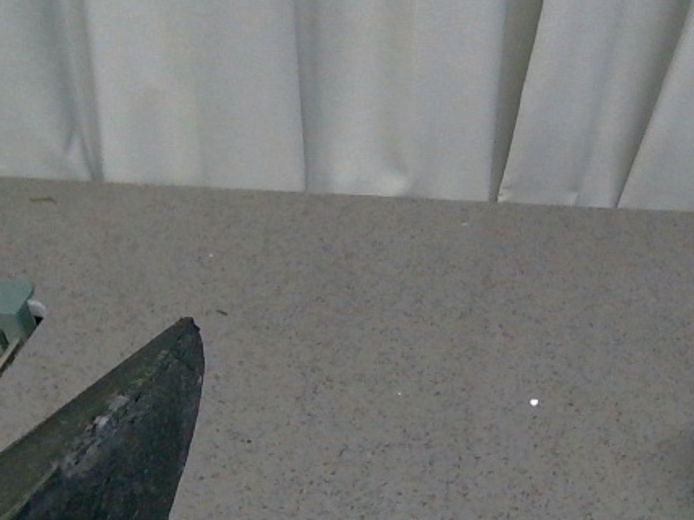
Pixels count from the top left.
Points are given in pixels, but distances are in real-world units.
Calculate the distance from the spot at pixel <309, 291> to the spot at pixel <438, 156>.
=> 0.199m
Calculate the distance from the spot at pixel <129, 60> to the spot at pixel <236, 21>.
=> 0.109m
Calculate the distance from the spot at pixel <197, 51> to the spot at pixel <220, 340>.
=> 0.268m
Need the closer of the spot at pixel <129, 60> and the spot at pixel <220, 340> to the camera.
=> The spot at pixel <220, 340>
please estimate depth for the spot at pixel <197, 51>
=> 0.590m
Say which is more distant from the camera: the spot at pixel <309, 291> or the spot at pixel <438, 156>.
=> The spot at pixel <438, 156>
